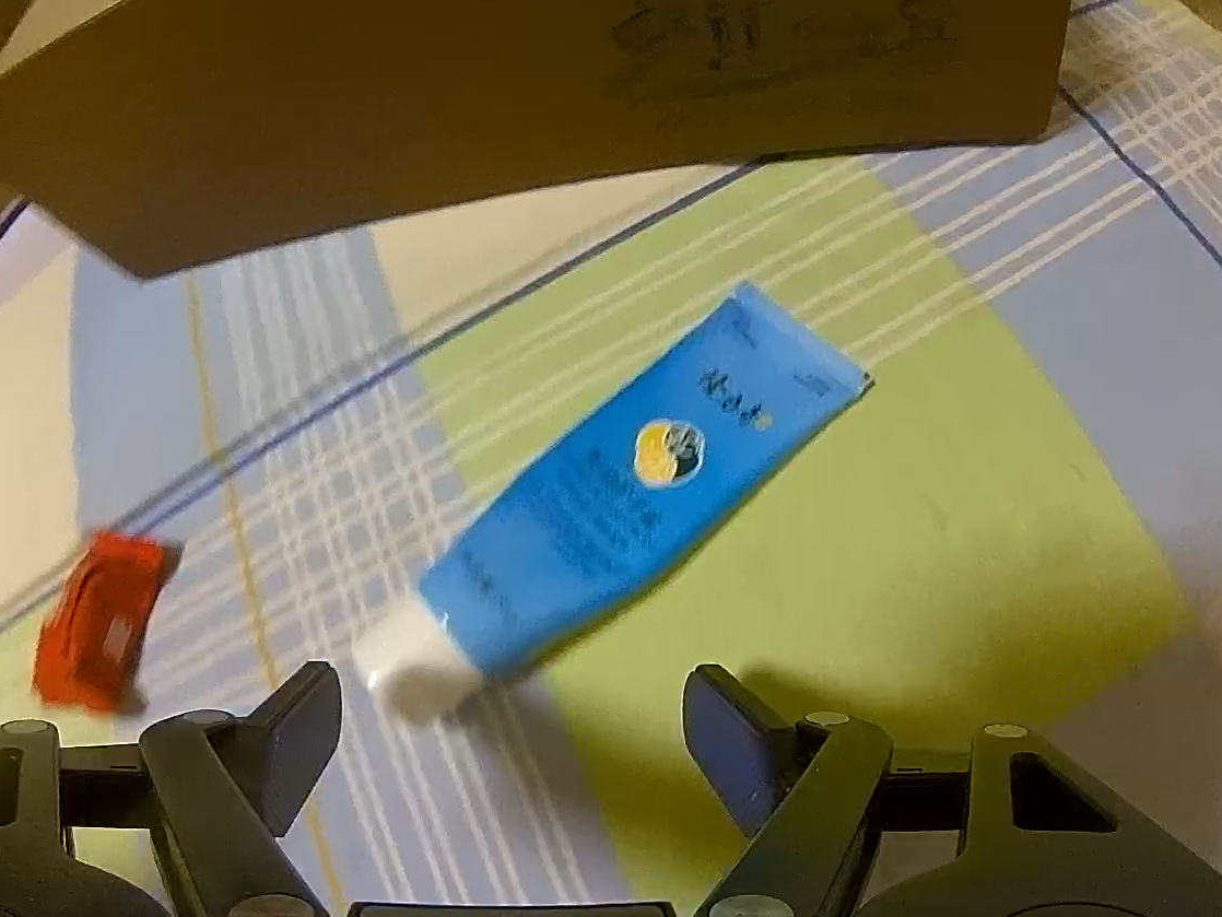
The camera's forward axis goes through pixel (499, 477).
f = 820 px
Prompt: Suppose the camera sits at the origin with axes x right, y forward, z up. Where, in cm, is the blue hand-cream tube?
Response: (3.2, 19.9, 0.2)

